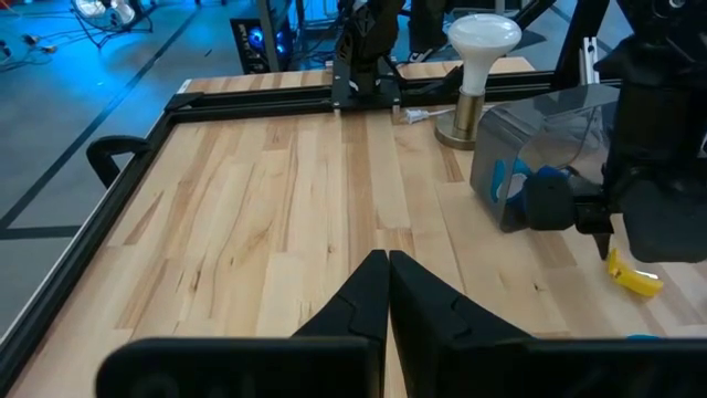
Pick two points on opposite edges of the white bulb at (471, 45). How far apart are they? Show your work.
Real size: about 7.2 cm
Edges: (449, 30), (494, 61)
Size in pixels = sqrt((494 - 449)^2 + (61 - 30)^2) = 55 px
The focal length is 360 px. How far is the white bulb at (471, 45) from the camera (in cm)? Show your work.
Depth = focal length * real size / size in pixels = 360 * 7.2 / 55 = 47.1 cm
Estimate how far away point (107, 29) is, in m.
3.587
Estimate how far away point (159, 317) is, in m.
0.381
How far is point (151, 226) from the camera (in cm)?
48.1
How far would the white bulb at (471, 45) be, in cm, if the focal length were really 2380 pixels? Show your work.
Depth = focal length * real size / size in pixels = 2380 * 7.2 / 55 = 311.6 cm
